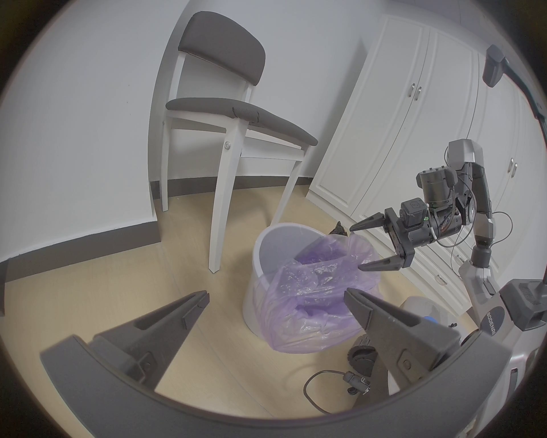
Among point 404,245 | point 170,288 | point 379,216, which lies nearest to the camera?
point 404,245

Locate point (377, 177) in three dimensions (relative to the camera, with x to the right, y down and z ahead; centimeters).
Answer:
(66.7, -26.8, 79.6)

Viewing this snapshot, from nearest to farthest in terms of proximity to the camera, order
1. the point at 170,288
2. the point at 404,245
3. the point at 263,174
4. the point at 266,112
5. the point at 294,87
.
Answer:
the point at 404,245
the point at 266,112
the point at 170,288
the point at 294,87
the point at 263,174

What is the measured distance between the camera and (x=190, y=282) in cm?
37.5

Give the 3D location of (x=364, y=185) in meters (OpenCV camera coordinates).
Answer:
(0.605, -0.230, 0.867)

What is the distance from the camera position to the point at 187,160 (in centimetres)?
60.0

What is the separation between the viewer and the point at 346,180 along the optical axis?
0.95 meters

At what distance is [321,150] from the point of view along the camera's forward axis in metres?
1.30

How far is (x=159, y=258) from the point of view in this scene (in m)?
0.39

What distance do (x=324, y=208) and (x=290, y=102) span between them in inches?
31.22

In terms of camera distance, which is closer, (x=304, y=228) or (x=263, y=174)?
(x=304, y=228)

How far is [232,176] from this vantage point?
0.903 feet

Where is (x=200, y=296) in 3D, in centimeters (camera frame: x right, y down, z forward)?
(-4.6, 4.8, 8.1)

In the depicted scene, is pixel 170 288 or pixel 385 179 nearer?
pixel 170 288

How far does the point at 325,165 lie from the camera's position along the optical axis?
1029mm

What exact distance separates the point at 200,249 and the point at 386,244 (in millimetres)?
1075

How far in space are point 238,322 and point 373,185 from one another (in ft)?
3.33

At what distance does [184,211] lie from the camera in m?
0.60

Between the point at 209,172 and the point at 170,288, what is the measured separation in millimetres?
589

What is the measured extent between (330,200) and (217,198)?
0.95 meters

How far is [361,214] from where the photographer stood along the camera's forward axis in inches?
36.53

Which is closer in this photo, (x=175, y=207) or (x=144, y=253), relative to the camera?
(x=144, y=253)

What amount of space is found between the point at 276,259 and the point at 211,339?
264 millimetres
